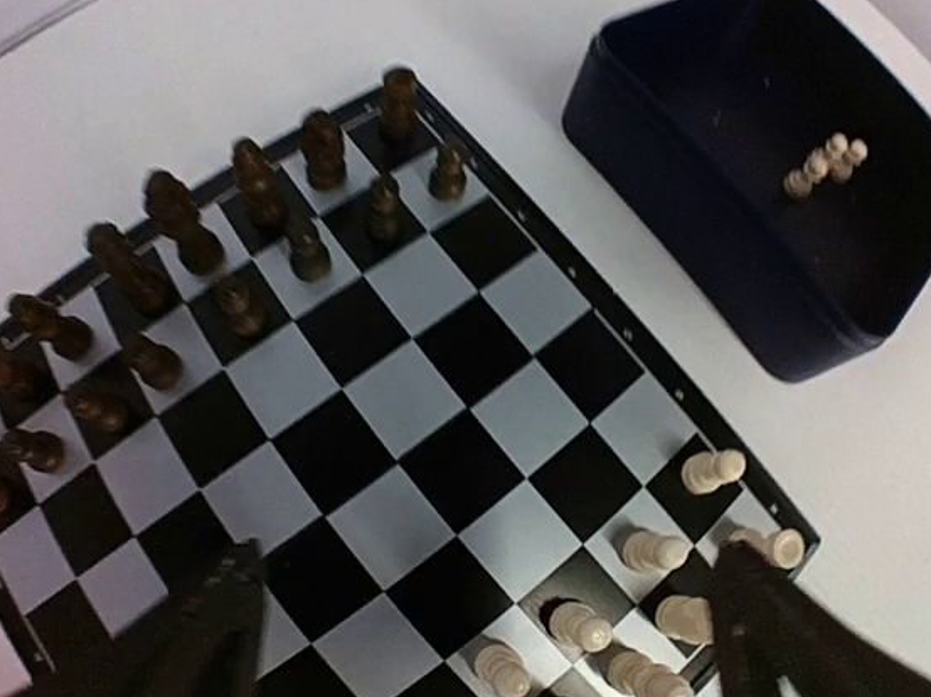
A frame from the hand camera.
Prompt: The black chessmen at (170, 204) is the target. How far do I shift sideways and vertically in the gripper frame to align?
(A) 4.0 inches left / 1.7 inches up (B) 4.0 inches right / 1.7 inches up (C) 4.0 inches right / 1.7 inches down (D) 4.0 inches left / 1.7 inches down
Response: (A)

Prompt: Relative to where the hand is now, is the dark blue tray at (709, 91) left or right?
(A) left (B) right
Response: (B)

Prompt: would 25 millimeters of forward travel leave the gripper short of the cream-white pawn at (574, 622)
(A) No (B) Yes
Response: (B)

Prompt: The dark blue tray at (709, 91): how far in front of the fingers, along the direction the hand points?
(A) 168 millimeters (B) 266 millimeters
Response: (B)

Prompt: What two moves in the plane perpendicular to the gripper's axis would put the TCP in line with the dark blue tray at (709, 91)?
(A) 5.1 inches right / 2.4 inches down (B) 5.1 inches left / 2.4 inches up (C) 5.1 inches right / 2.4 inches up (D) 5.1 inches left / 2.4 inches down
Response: (C)

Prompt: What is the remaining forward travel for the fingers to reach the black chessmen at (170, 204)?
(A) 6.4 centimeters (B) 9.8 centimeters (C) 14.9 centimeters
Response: (B)

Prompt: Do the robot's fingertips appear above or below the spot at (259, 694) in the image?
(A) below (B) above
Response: (B)

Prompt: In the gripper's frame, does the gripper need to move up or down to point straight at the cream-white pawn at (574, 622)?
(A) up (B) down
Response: (B)

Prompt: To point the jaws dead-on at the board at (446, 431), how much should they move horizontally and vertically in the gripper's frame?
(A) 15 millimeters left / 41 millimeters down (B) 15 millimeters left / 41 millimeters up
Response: (A)

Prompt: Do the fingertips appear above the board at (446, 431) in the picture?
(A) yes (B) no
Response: (B)

